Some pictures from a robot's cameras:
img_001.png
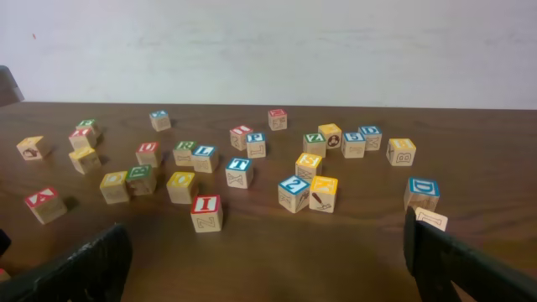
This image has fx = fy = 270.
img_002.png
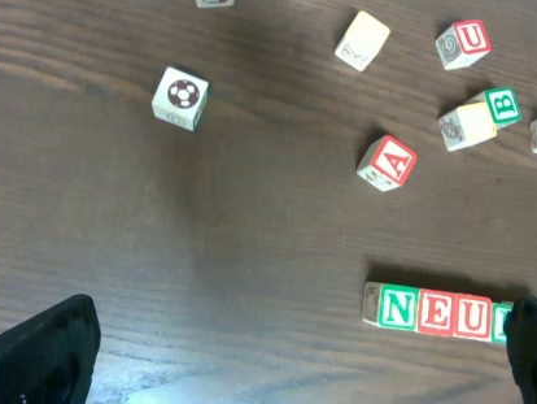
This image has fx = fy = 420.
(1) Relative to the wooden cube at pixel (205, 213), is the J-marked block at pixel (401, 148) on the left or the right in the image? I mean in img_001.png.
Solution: right
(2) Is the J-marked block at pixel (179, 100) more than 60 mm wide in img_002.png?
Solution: no
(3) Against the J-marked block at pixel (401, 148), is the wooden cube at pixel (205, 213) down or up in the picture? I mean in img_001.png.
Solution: down
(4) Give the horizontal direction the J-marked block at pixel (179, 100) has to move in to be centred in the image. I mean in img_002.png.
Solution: right
